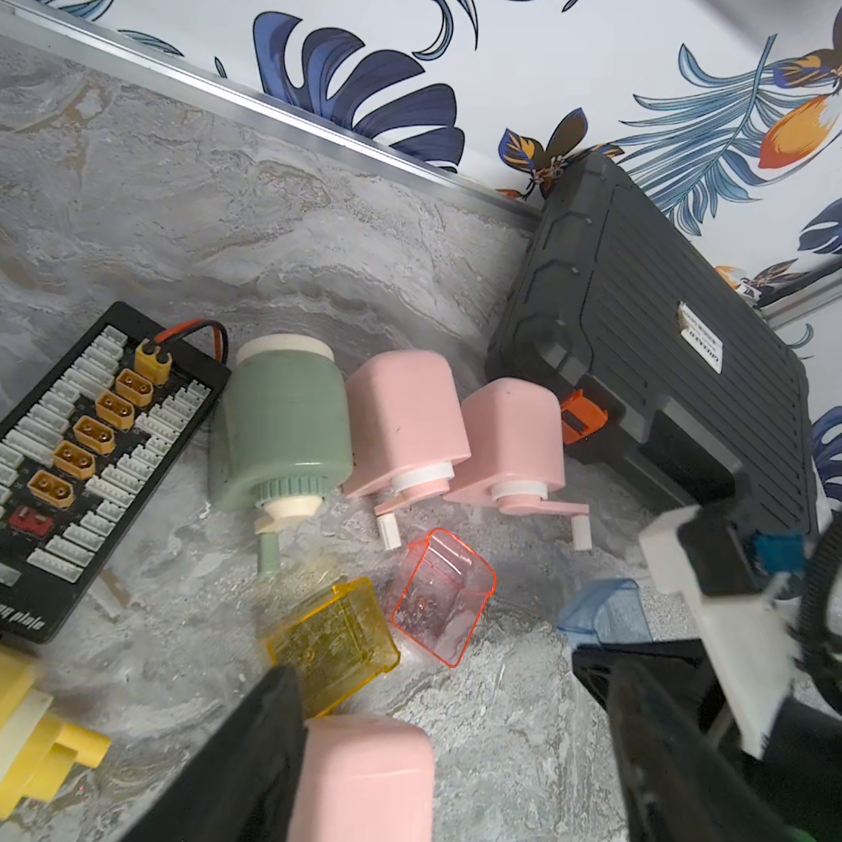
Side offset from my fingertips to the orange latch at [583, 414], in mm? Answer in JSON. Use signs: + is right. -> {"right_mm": 94}
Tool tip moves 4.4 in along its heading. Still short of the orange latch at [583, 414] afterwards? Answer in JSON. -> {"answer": true}
